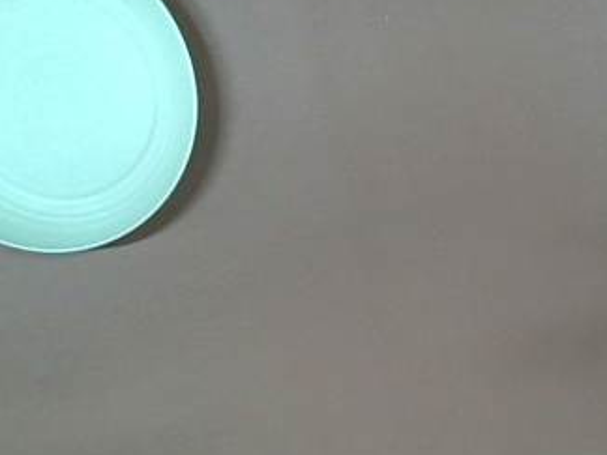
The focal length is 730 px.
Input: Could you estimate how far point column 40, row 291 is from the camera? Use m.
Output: It's about 0.609 meters away.
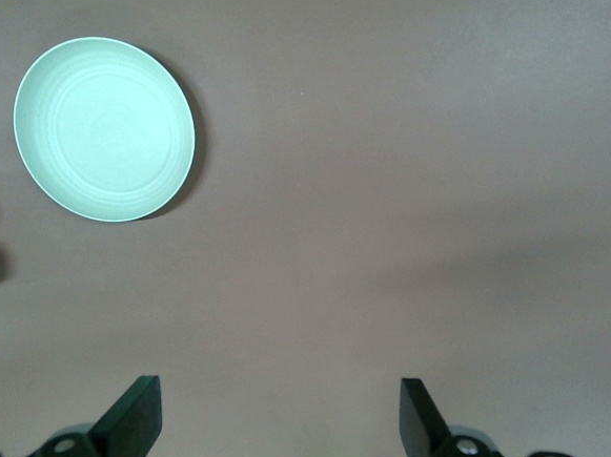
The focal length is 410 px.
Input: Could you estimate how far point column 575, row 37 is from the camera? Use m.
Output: It's about 0.519 meters away.
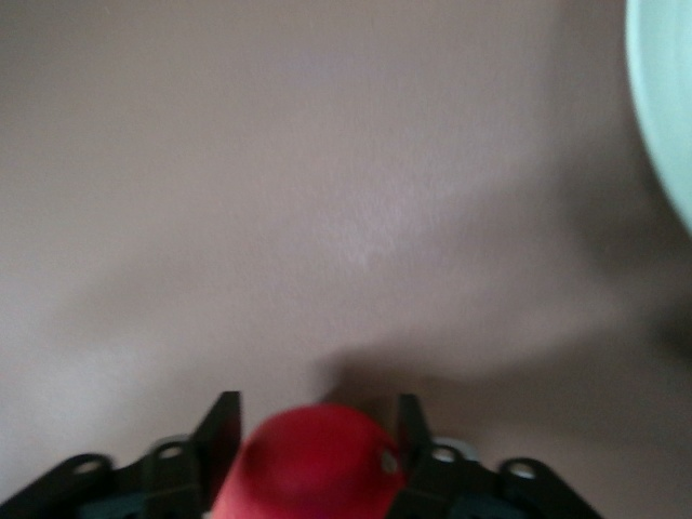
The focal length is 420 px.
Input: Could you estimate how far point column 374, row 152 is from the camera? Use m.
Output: It's about 0.168 meters away.
